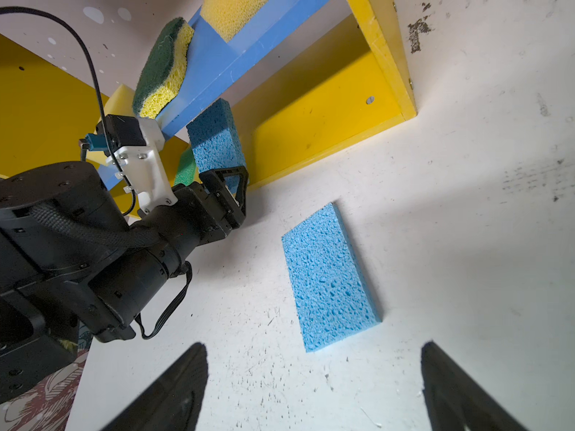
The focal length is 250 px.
Which way, left or right, should the green sponge at pixel <163, 71> be pushed, as seen from the camera, to bring it to the middle of the picture?
right
If a finger tracing straight across the picture must touch the blue sponge at pixel <335, 306> before the green sponge at pixel <163, 71>, does it start from the left or right?
right
If a tool sweeps the yellow sponge at pixel <231, 19> rightward in the camera image, does the yellow sponge at pixel <231, 19> get closer to the blue sponge at pixel <335, 306>?
yes
